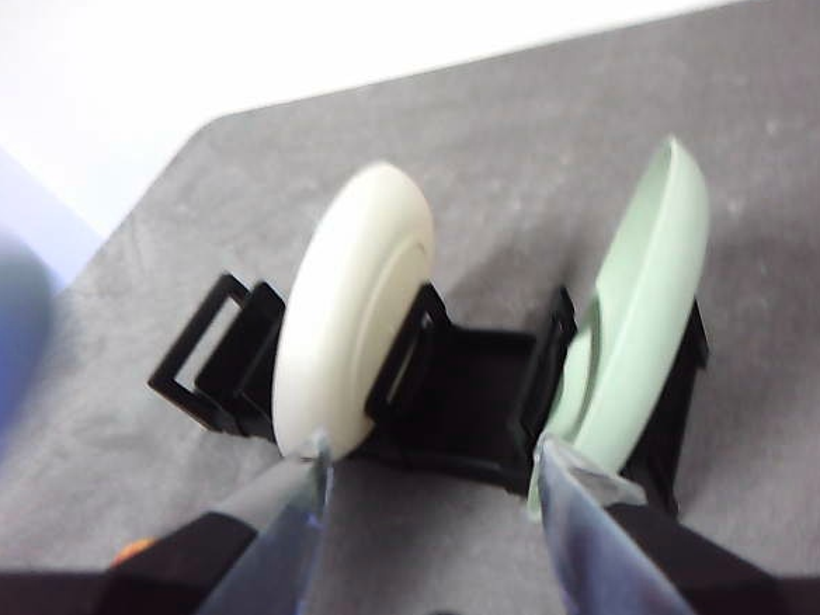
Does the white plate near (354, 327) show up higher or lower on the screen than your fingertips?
Higher
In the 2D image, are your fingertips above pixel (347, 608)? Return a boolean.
True
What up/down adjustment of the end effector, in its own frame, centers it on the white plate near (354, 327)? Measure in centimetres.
Down by 4.9 centimetres
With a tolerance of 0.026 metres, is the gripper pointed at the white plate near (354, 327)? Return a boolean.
False
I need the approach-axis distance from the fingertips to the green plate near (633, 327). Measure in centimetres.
10.0 centimetres
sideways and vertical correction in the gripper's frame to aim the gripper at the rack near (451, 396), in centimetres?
Right by 1.3 centimetres, down by 14.0 centimetres
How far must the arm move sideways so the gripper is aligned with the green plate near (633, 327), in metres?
Right by 0.073 metres
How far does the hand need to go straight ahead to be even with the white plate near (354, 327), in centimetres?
20.2 centimetres
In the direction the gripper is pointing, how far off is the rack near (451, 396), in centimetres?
29.9 centimetres
